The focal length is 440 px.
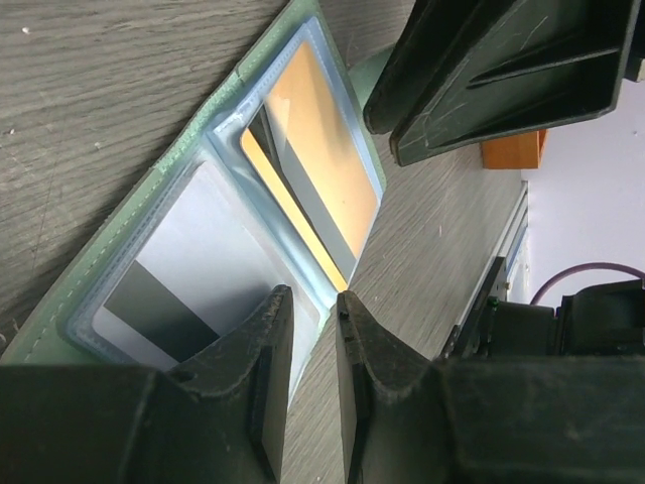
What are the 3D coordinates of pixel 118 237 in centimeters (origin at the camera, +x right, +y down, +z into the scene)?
(-4.8, -0.1, 10.2)

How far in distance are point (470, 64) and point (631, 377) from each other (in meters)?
0.14

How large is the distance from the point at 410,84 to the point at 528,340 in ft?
1.01

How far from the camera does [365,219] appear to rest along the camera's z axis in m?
0.20

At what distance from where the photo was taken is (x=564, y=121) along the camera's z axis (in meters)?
0.16

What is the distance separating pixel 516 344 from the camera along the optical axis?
1.307 ft

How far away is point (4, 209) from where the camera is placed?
0.09m

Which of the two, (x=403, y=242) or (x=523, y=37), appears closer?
(x=523, y=37)

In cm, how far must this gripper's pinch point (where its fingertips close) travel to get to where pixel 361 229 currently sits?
5.6

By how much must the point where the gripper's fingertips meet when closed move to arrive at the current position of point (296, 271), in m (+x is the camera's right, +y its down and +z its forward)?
(-0.006, -0.008, 0.005)

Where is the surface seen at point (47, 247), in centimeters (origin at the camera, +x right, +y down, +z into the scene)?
(-6.1, 0.1, 9.5)

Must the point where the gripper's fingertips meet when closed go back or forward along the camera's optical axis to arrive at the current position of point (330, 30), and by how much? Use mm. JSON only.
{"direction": "forward", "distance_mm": 33}

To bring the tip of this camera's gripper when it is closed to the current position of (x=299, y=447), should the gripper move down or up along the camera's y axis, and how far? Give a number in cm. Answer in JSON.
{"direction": "down", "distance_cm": 6.9}

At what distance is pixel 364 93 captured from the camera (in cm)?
20.5

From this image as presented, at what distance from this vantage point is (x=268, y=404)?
0.08 meters

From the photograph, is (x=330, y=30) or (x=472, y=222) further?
(x=472, y=222)

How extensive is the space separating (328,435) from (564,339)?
277 millimetres

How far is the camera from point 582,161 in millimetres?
607

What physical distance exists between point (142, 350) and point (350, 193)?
110mm

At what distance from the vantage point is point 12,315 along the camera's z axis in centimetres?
9.0

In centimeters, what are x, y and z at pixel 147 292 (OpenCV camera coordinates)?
(-4.2, 1.2, 10.3)

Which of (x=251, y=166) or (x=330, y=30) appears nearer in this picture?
(x=251, y=166)

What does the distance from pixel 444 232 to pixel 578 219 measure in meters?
0.43

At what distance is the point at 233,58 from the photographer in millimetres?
138

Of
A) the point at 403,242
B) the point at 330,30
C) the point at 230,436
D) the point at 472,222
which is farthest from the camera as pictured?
the point at 472,222

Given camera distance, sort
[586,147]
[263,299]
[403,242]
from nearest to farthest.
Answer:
[263,299] → [403,242] → [586,147]

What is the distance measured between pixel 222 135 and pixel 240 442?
88 mm
